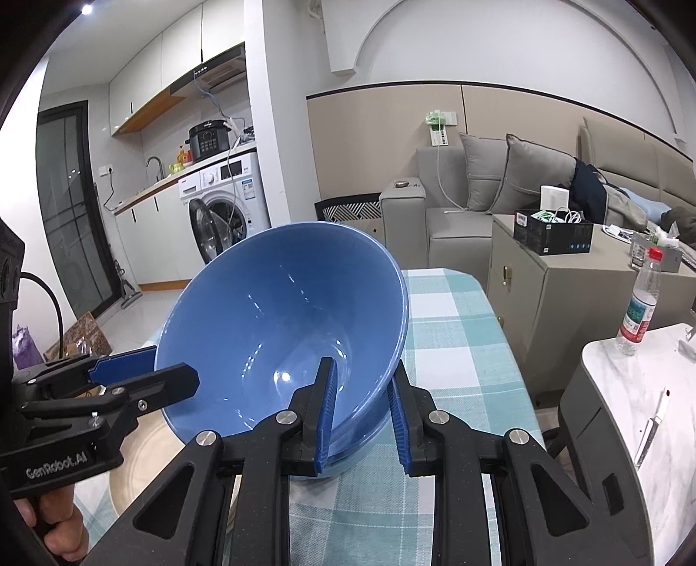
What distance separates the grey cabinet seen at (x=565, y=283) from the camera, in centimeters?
42.5 cm.
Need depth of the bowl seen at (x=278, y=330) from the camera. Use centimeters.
21.1 cm.
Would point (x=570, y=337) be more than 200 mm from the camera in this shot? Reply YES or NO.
YES.
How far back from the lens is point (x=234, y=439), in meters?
0.071 m.
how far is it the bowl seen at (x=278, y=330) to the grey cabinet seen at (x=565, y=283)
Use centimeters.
53.4 cm.
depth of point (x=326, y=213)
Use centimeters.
182.2 cm.
